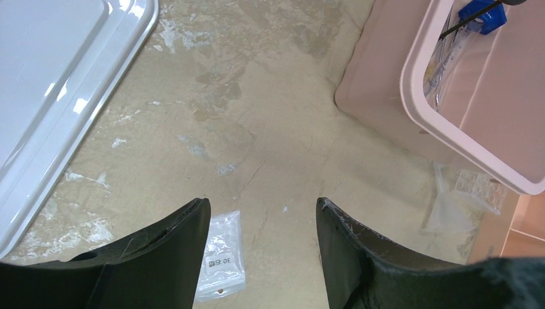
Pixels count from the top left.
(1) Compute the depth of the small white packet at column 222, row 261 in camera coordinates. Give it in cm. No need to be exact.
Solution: The depth is 31cm.
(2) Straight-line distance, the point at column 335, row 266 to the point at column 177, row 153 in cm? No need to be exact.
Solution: approx 22cm
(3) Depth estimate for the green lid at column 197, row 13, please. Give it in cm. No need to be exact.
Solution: I can't tell, because I don't see any green lid.
